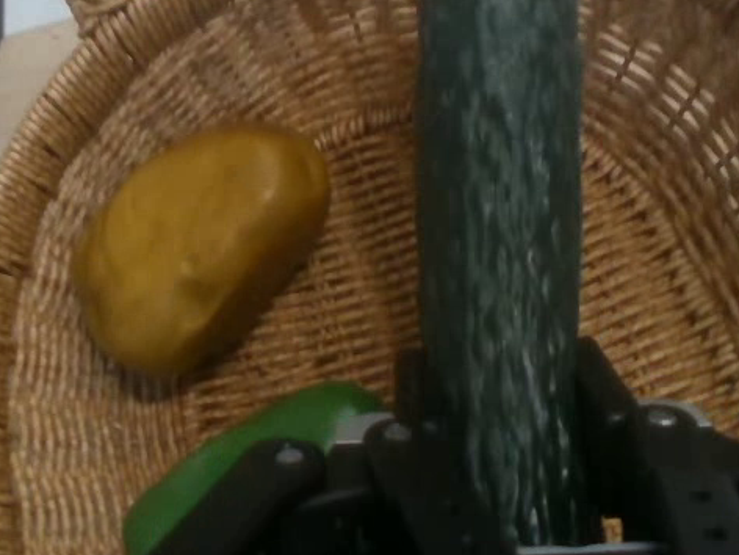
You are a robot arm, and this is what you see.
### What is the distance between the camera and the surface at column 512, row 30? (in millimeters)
164 mm

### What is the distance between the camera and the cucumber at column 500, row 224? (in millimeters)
160 mm

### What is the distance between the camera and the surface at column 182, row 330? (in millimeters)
289 mm

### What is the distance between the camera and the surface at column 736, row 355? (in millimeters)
287 mm

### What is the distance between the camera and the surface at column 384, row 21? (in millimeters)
319 mm

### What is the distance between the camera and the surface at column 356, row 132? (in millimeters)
333 mm

